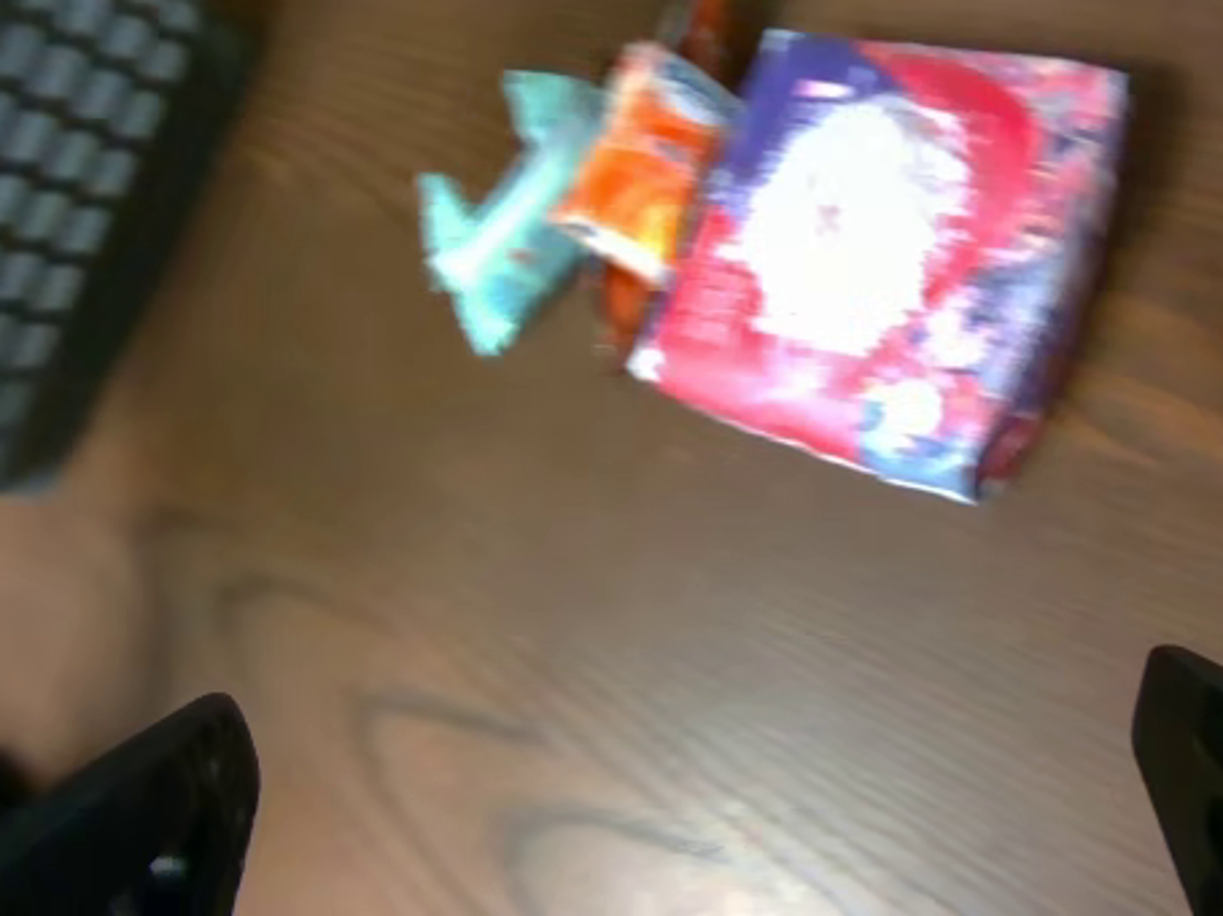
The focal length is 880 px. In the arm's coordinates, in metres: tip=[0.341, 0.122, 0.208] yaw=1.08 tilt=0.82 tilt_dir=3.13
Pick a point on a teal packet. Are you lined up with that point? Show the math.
Teal packet: pixel (499, 257)
Spot straight below the gripper: (965, 702)
Gap right in the image ≈ -0.160 m
Gap up in the image ≈ 0.170 m
Image right, in the arm's axes = (cos(yaw), sin(yaw)) = (cos(1.08), sin(1.08)) = (0.471, 0.882)
Image up, in the arm's axes = (-sin(yaw), cos(yaw)) = (-0.882, 0.471)
Move = gap right × image right + gap up × image up = -0.160 × (0.471, 0.882) + 0.170 × (-0.882, 0.471) = (-0.225, -0.061) m
Goal = tip + move = (0.341, 0.122) + (-0.225, -0.061) = (0.116, 0.061) m
Distance to move = √((-0.225)² + (-0.061)²) = 0.233 m
Lined up (within 0.02 m)? 0.233 ≥ 0.02, so no
